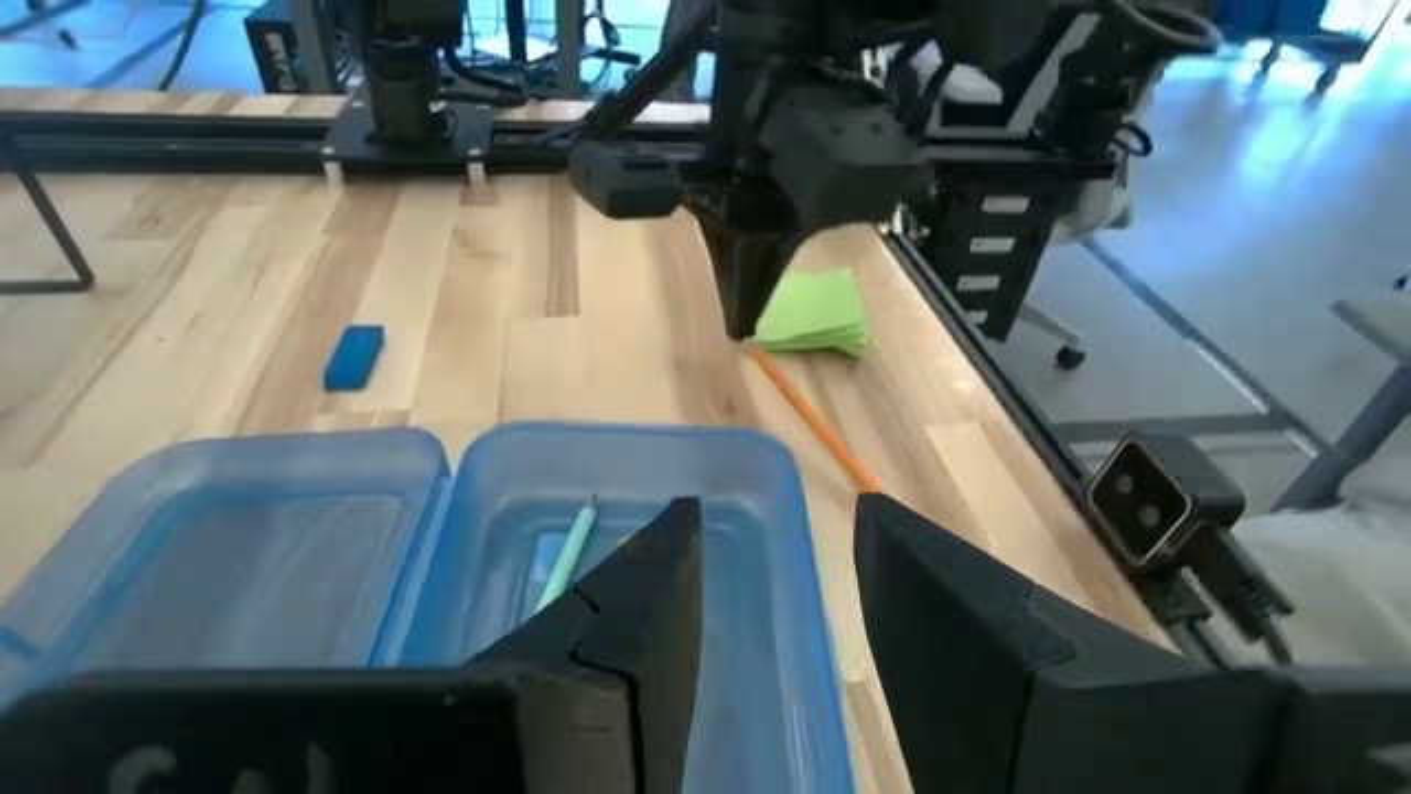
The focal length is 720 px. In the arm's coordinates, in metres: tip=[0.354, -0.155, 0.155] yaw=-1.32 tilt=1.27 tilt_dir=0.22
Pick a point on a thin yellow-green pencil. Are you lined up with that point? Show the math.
Thin yellow-green pencil: at (569, 545)
Going straight down, the gripper lands: below the picture
Offset right in the picture ≈ -0.056 m
Offset up in the picture ≈ 0.129 m
Picture right, in the arm's axes = (cos(yaw), sin(yaw)) = (cos(-1.32), sin(-1.32)) = (0.248, -0.969)
Picture up, in the arm's axes = (-sin(yaw), cos(yaw)) = (0.969, 0.248)
Move = offset right * picture right + offset up * picture up = -0.056 * (0.248, -0.969) + 0.129 * (0.969, 0.248) = (0.111, 0.086) m
Goal = tip + move = (0.354, -0.155) + (0.111, 0.086) = (0.465, -0.069) m
Distance to move = sqrt(0.111^2 + 0.086^2) = 0.140 m
Lined up (within 0.02 m)? 0.140 >= 0.02, so no
